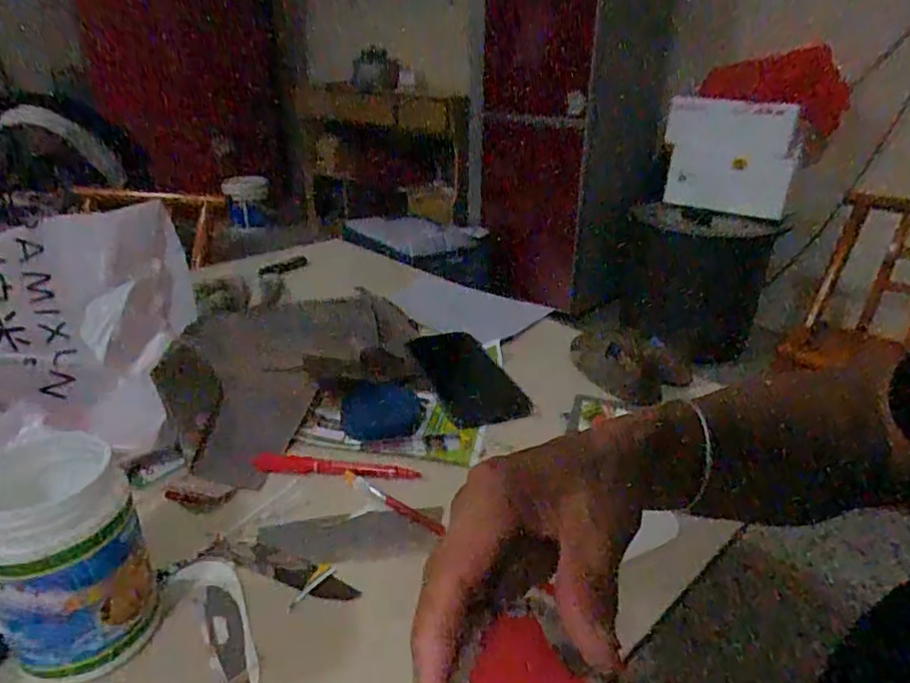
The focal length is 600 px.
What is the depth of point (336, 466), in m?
0.474
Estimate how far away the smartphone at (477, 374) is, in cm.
61.7
